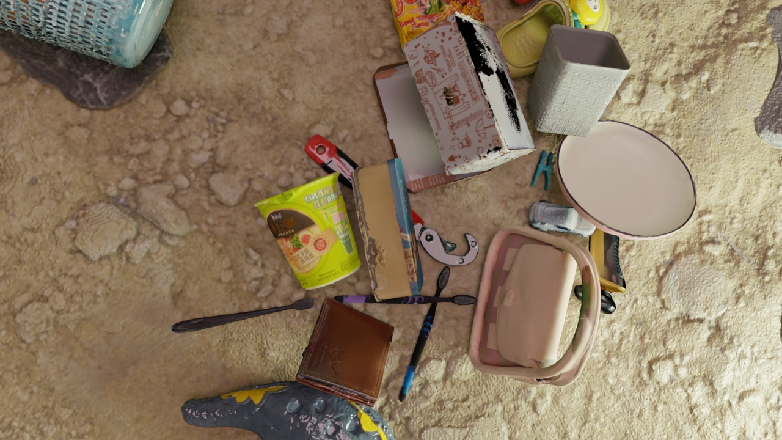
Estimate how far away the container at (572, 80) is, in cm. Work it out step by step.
Edges: (596, 30), (559, 134)
Real size ~ 14.4 cm
Size in pixels = sqrt((596 - 559)**2 + (134 - 30)**2) = 110 px
Focal length ~ 560 px
Depth = focal length * real size / size in pixels = 560 * 14.4 / 110 = 73.3 cm
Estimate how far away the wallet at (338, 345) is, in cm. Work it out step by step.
Edges: (362, 312), (333, 395)
Real size ~ 10.8 cm
Size in pixels = sqrt((362 - 333)**2 + (395 - 312)**2) = 88 px
Depth = focal length * real size / size in pixels = 560 * 10.8 / 88 = 68.7 cm
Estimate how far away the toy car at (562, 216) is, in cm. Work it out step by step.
Edges: (528, 214), (595, 227)
Real size ~ 9.3 cm
Size in pixels = sqrt((595 - 528)**2 + (227 - 214)**2) = 68 px
Depth = focal length * real size / size in pixels = 560 * 9.3 / 68 = 76.6 cm
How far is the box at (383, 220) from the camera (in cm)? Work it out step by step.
Edges: (375, 164), (398, 298)
Real size ~ 16.9 cm
Size in pixels = sqrt((398 - 375)**2 + (298 - 164)**2) = 136 px
Depth = focal length * real size / size in pixels = 560 * 16.9 / 136 = 69.6 cm
